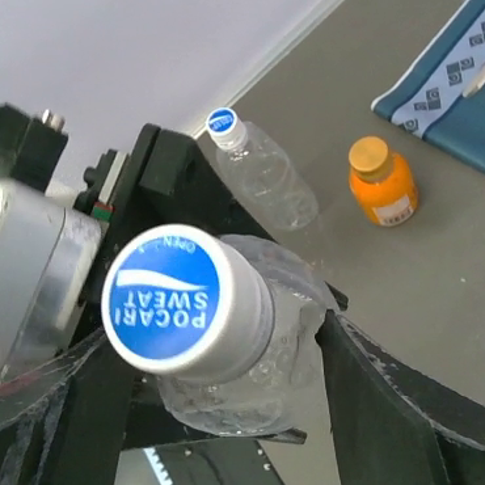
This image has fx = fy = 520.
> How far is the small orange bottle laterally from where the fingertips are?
For the small orange bottle: 150 millimetres right.
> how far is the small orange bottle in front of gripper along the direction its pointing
Looks like 304 millimetres.
